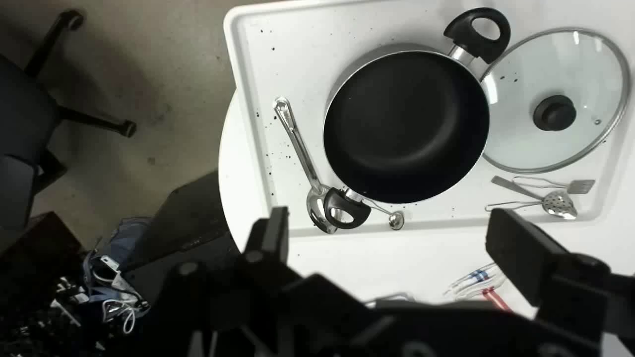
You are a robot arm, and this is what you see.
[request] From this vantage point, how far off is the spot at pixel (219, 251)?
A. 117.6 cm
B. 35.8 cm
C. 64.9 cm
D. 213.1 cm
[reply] A
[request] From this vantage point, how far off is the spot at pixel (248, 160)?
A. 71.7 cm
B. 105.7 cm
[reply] A
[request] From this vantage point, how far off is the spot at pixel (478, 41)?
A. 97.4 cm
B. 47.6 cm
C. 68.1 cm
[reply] B
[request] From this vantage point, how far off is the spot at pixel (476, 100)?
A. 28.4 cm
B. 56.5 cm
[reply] B
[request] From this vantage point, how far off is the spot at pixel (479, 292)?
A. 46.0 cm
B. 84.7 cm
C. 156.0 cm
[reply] B
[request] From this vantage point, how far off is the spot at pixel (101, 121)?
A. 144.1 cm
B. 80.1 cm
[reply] A
